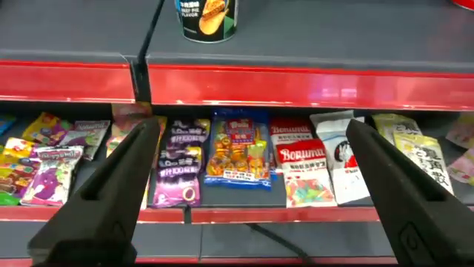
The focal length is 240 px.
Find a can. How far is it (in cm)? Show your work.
Location: (206, 15)
Edges: (179, 21), (236, 21)
Apparent size = 236 - 179 = 57 px
Actual size ≈ 5.8 cm
Depth = focal length * actual size / apparent size = 240 * 5.8 / 57 = 24.4 cm
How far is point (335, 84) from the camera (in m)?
0.24
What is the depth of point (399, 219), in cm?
8.5
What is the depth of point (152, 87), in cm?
24.1
